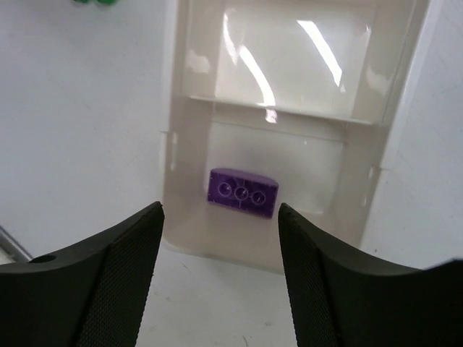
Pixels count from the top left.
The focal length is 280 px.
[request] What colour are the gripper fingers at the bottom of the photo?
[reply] Black
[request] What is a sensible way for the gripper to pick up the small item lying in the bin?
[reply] Grip it gently by opposite sides
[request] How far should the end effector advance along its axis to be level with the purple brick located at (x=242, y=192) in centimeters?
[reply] Approximately 7.2 centimeters
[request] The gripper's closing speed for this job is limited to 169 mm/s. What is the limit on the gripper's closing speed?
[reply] 169 mm/s
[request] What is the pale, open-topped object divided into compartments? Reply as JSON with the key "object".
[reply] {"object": "bin"}
